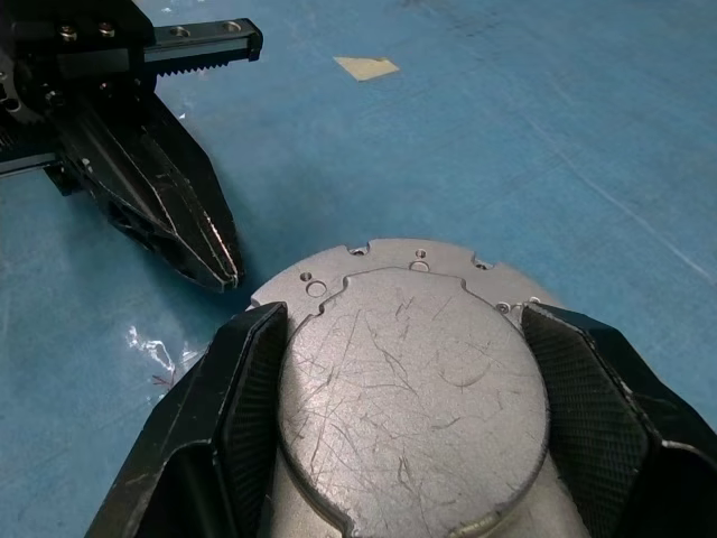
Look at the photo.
(1) Check if the lid at pixel (408, 380) is closer to camera than the surface at (36, 425).
[1] No [2] Yes
Solution: 2
(2) Quick one: the surface at (419, 353) nearer the lens than the surface at (678, 164)?
[1] No [2] Yes
Solution: 2
(3) At what distance from the camera does the surface at (55, 222) appear?
[1] 18 cm [2] 38 cm
Solution: 1
(4) How far does the surface at (685, 246) lie from the point of view of this shot?
[1] 18 cm [2] 9 cm
Solution: 1
(5) I'd like the distance from the camera to the surface at (463, 410).
[1] 4 cm [2] 2 cm [3] 1 cm [4] 8 cm
Solution: 4
(6) Does the gap between the lens and the surface at (380, 225) exceed 12 cm?
[1] No [2] Yes
Solution: 2
